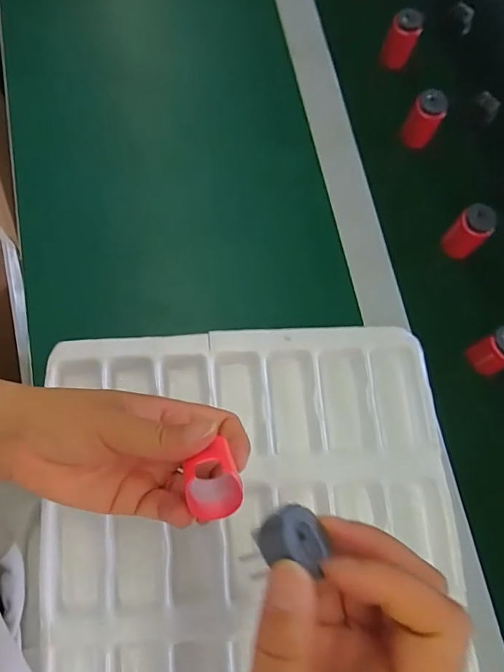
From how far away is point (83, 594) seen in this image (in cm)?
30.1

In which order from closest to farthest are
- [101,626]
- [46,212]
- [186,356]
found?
[101,626], [186,356], [46,212]

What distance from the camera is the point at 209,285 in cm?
76.2

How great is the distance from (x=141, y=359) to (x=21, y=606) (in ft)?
0.689

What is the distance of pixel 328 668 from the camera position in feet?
0.567

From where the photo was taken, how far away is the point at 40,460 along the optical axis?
0.754 ft

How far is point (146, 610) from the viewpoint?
299 millimetres

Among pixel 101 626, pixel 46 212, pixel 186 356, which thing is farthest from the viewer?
pixel 46 212

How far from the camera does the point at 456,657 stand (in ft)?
0.455

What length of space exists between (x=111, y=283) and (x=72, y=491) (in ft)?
1.776

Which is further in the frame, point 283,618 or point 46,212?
point 46,212

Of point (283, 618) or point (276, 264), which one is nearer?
point (283, 618)

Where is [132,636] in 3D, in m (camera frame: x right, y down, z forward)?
(-0.087, 0.222, 0.288)

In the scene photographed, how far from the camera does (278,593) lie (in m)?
0.147

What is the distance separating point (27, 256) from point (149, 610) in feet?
1.944

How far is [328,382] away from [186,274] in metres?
0.422

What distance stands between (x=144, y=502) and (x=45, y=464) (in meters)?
0.061

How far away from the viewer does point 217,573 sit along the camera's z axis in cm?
32.4

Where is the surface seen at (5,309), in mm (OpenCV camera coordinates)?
(-227, -20, 398)

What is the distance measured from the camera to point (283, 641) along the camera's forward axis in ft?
0.458

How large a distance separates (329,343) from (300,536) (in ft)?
0.820

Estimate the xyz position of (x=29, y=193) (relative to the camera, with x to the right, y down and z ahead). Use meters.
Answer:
(-0.351, -0.211, 0.714)
